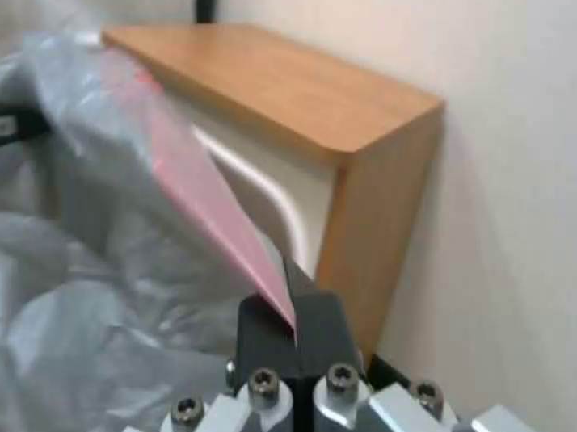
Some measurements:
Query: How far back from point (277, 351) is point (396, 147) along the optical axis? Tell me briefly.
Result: Just about 36.5 cm.
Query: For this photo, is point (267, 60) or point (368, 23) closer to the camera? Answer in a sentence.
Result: Pretty sure it's point (267, 60).
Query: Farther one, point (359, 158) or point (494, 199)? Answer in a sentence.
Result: My answer is point (494, 199).
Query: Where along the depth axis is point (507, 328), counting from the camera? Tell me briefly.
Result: 64.3 cm from the camera.
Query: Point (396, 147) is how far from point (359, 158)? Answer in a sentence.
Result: I get 11.0 cm.
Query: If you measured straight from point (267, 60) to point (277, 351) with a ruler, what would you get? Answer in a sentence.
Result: My estimate is 49.4 cm.
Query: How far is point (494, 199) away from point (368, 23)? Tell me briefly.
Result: Around 28.5 cm.
